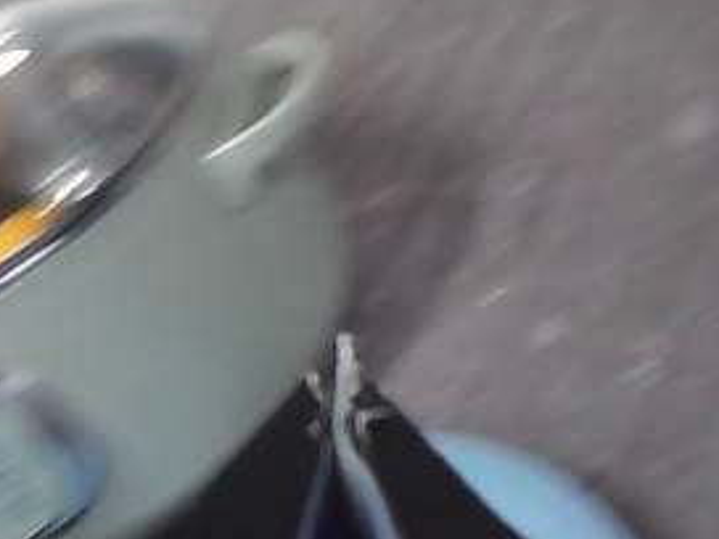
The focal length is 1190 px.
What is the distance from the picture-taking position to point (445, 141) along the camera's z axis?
57.1 centimetres

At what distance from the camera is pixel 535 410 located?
0.420m

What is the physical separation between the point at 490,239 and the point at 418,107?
0.417 feet

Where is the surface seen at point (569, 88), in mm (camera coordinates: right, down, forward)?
(100, -86, 561)

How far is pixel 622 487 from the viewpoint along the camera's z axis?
382 mm

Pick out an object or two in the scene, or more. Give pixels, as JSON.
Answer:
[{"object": "plate", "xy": [553, 535]}]

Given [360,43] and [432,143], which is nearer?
[432,143]

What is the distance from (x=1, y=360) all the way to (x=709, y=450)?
220 millimetres

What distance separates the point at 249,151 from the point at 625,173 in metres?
0.176

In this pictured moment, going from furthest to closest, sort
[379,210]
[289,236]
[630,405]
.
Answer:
[379,210], [289,236], [630,405]

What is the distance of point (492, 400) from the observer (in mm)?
433

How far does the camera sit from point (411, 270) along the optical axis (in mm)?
508

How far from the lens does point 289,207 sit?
0.433m

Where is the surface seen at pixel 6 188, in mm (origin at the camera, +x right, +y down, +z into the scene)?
(-163, -37, 546)

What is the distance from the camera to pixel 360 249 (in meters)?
0.532

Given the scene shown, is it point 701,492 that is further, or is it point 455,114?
point 455,114

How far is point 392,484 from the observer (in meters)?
0.103

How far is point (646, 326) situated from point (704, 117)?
0.390ft
